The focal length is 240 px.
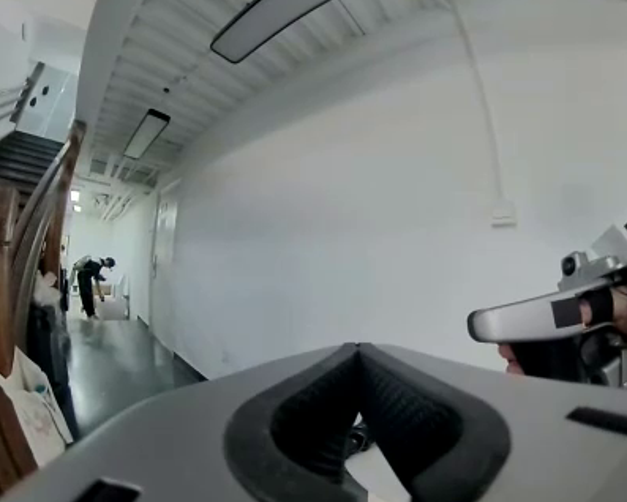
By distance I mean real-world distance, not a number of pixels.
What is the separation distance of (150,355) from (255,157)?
2.580 m

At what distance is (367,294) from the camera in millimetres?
1041

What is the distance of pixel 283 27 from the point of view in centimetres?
85.7

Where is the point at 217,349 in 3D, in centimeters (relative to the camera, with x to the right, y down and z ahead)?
(-79.9, 80.8, 188.1)

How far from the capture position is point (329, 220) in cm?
120.3

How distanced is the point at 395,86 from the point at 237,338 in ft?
6.179

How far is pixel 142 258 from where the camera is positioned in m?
3.681

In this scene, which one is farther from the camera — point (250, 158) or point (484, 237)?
point (250, 158)

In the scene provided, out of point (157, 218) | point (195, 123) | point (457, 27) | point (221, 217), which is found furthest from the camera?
point (157, 218)

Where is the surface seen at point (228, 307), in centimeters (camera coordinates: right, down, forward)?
(-64.7, 42.5, 178.4)

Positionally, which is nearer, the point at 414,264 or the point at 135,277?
the point at 414,264

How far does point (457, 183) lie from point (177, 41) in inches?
78.55

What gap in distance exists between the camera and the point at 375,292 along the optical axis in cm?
101.6

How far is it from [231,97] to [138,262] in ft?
11.617

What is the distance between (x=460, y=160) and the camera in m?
0.789

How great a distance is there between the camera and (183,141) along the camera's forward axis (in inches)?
106.50

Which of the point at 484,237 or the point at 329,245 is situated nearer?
the point at 484,237

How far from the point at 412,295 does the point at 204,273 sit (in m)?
1.789

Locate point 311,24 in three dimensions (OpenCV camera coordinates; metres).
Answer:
(-0.065, -1.384, 1.107)

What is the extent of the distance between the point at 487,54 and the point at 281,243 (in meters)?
1.464

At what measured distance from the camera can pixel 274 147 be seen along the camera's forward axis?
5.104ft

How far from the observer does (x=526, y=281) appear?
2.056ft

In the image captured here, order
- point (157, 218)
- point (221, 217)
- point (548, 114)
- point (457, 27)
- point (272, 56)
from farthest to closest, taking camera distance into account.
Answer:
point (157, 218) > point (221, 217) > point (272, 56) > point (457, 27) > point (548, 114)
